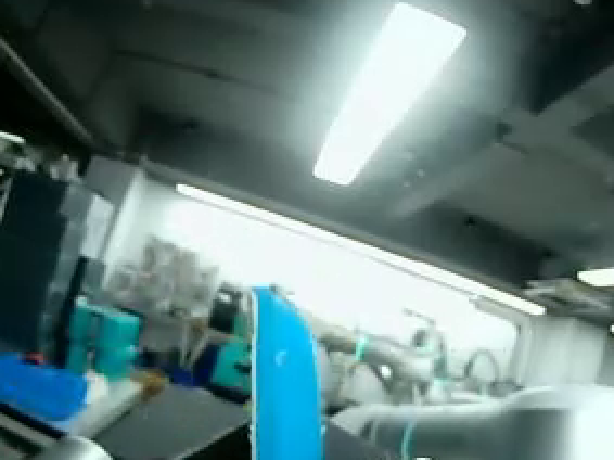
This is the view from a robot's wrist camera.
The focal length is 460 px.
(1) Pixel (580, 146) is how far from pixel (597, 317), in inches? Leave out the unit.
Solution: 145.5
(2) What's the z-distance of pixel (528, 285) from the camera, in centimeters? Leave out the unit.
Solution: 491.6
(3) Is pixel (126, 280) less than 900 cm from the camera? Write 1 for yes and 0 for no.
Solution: 1
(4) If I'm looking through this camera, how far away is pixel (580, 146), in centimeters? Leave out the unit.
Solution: 260.9
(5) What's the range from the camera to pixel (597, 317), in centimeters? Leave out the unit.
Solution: 515.7
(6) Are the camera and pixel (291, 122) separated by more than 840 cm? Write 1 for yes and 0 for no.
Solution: 0
